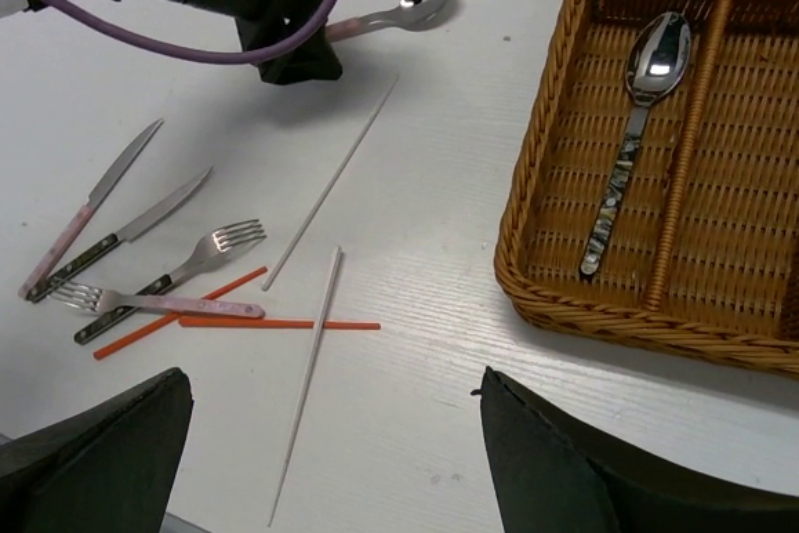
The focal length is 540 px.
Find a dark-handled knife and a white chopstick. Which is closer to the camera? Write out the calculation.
Dark-handled knife: pixel (181, 195), depth ~ 52.8 cm
White chopstick: pixel (337, 253), depth ~ 45.8 cm
Comparison: 45.8 < 52.8
Closer: white chopstick
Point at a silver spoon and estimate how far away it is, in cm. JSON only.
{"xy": [663, 49], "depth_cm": 39.7}
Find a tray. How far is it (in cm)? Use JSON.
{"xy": [723, 301], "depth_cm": 36.8}
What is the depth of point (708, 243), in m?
0.380
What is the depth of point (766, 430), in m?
0.348
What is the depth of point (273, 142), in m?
0.516
